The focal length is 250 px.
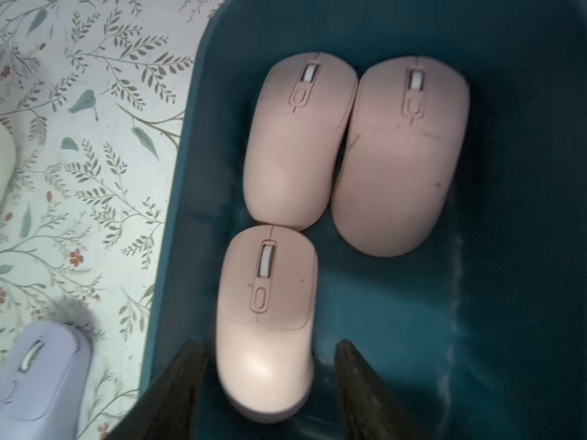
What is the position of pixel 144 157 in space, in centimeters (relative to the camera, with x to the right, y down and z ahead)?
(-12.9, -5.0, 19.8)

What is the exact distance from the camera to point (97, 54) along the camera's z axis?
215mm

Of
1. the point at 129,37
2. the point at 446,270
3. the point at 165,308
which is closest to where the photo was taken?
the point at 165,308

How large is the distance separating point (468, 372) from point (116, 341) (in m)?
0.24

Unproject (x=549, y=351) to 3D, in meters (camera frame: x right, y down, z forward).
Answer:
(0.104, 0.050, 0.114)

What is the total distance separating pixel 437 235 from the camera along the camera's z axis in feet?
0.55

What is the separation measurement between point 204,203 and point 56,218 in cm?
17.7

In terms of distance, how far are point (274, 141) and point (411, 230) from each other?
0.302ft

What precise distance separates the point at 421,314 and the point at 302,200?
0.324 ft

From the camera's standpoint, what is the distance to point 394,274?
167 millimetres

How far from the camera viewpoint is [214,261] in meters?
0.15

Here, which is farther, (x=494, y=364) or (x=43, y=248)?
(x=43, y=248)

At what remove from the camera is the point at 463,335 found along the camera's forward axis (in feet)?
0.51

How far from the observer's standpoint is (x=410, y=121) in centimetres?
13.8

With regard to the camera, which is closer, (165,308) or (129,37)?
(165,308)

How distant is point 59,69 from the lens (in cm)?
21.9

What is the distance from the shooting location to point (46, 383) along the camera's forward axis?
0.510ft

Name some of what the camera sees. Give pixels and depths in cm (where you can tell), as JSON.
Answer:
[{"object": "peach-pink mouse", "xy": [262, 305], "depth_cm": 13.2}, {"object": "teal storage box", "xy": [508, 267]}]
